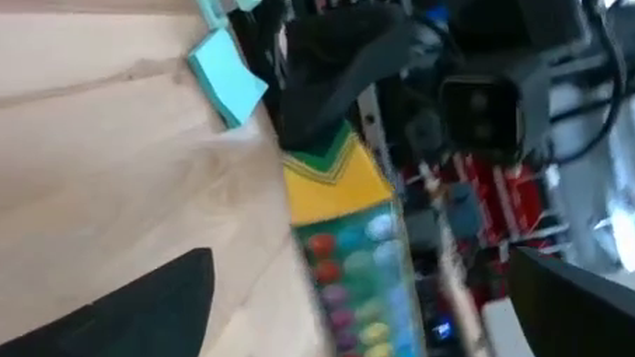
Can you tell if pixel (401, 77) is more than 20 in away from the camera? -> No
Depth reading at pixel (178, 296)? -> 3.3 in
Tell me the distance from the viewpoint to pixel (624, 206). -> 144.2 in
Depth reading at pixel (520, 294)? -> 4.0 in
i need the depth for pixel (569, 6) -> 9.9 in
Give the depth of pixel (34, 339) relative to the camera. -> 2.5 in
